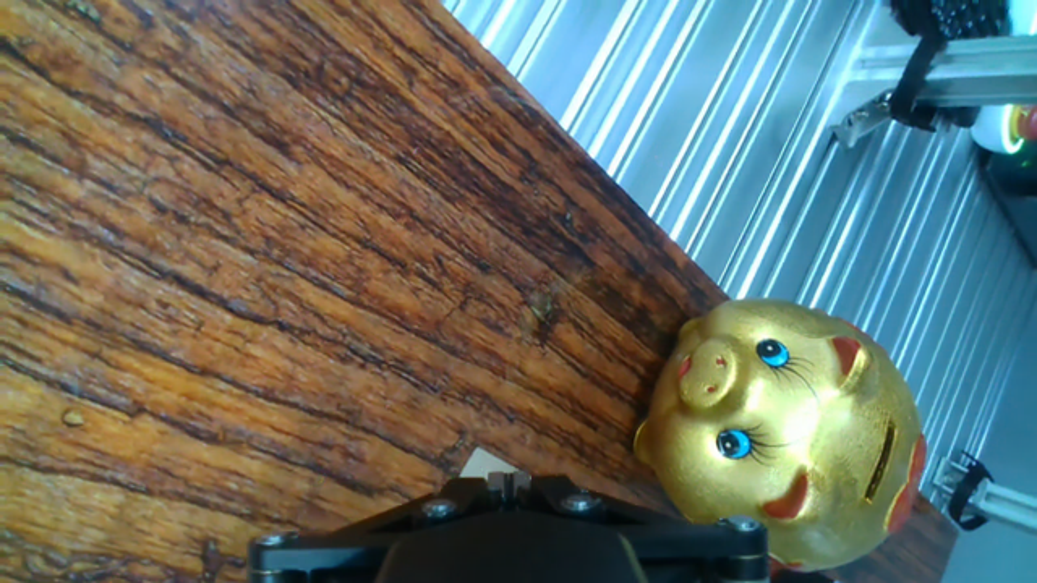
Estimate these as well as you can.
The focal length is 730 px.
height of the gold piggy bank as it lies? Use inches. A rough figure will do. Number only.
5
